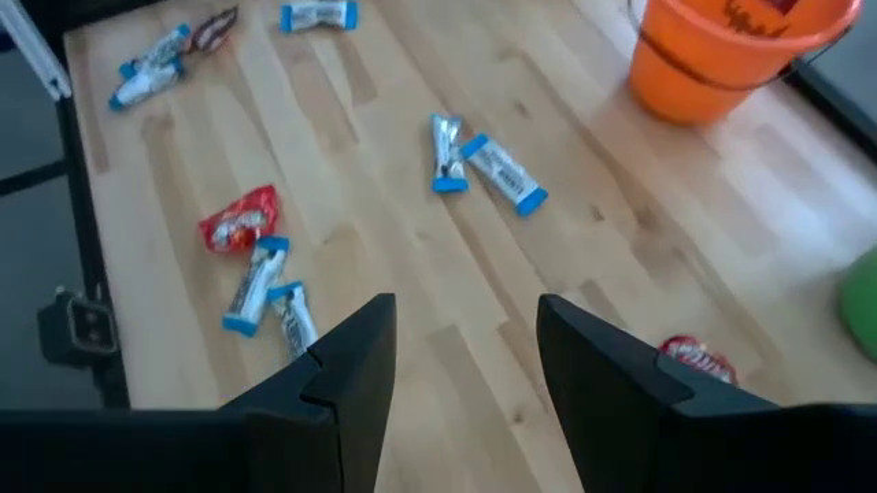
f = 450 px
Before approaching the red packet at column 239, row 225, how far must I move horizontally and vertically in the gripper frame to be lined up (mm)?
Left: 195 mm, then down: 76 mm

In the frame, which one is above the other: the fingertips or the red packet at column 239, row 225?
The red packet at column 239, row 225

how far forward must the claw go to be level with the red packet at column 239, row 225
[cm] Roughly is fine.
Approximately 30 cm

